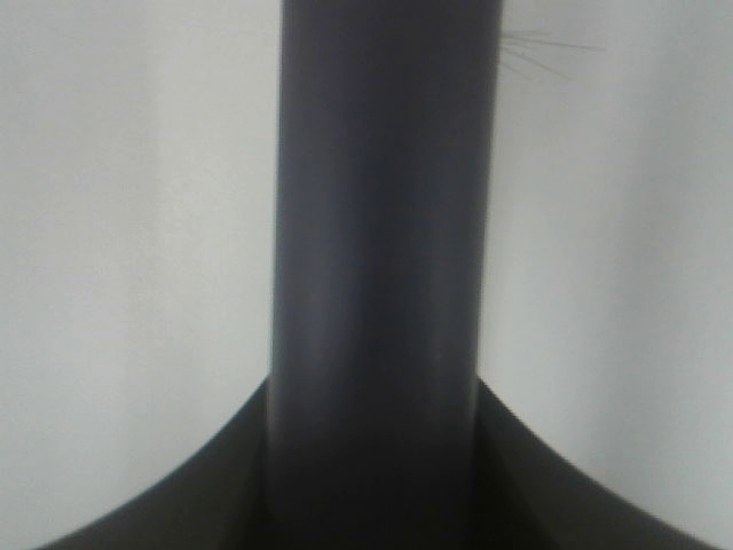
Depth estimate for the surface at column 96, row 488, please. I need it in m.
Estimated at 0.283 m.
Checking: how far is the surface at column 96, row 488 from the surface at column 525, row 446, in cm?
26.6 cm
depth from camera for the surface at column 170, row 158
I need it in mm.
252 mm or so.
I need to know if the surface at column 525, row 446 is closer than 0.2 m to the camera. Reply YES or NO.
YES
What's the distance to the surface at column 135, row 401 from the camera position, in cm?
It's about 27.5 cm away.
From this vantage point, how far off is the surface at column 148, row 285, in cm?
It's 26.3 cm away.
